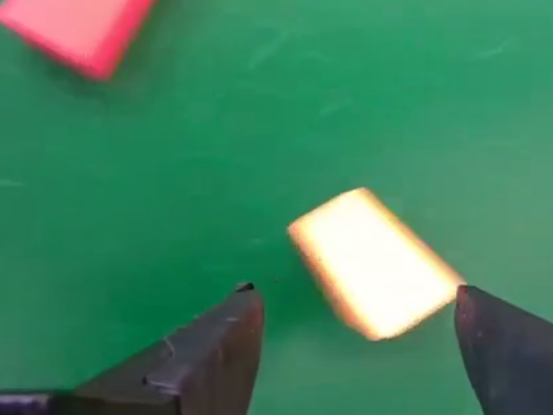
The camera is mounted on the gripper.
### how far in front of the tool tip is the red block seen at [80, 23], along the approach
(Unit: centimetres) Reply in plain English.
7.1 cm along the approach axis.

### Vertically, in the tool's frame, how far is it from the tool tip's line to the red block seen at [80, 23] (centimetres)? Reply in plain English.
Just 7.2 cm up.

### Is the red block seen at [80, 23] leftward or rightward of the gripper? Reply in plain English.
It's left for the red block seen at [80, 23].

